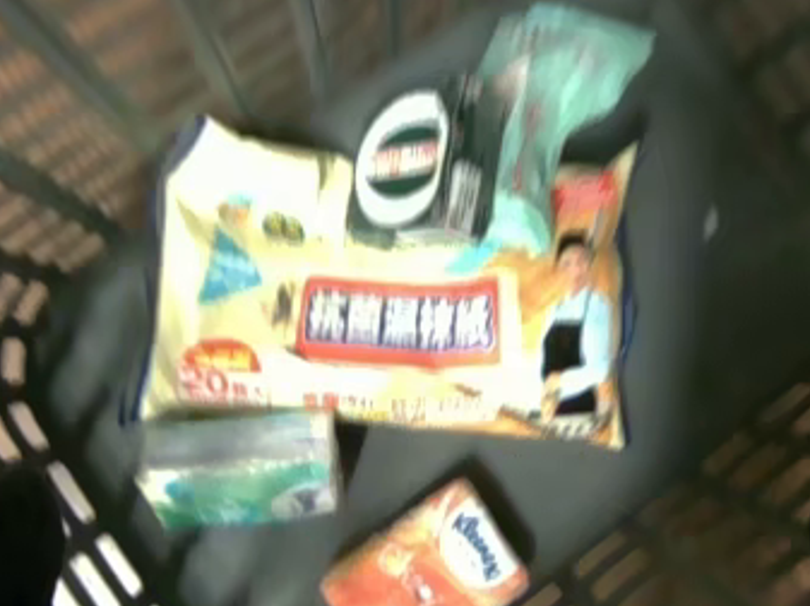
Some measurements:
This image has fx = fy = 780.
The length of the green packet is what? 7.4 cm
Q: distance between the green packet seen at [236, 470] and the snack bag seen at [433, 575]? 9.3 cm
How far does the green packet lie from the point of view of this shot? 29.6 cm
Need depth of the snack bag seen at [433, 575] from the camera. 32.0 cm
